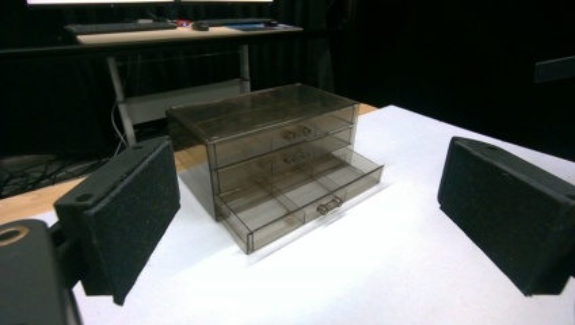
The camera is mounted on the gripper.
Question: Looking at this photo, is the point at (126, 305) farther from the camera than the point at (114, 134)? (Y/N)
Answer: N.

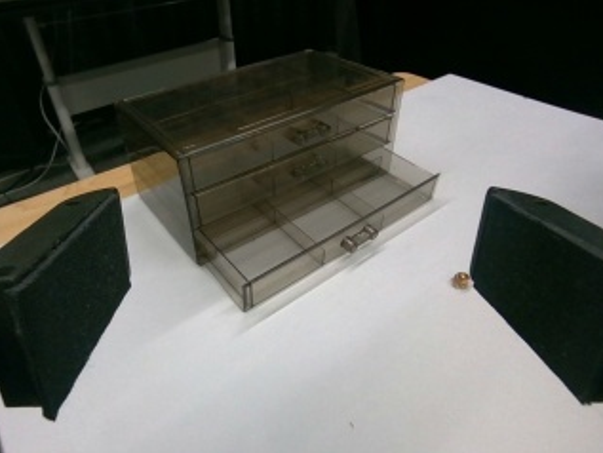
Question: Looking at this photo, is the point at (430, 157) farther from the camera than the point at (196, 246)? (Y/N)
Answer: Y.

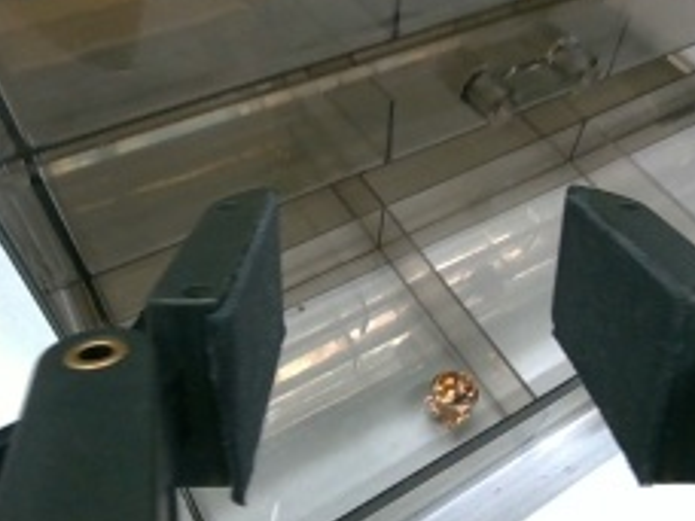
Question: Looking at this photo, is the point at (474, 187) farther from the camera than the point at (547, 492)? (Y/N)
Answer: Y.

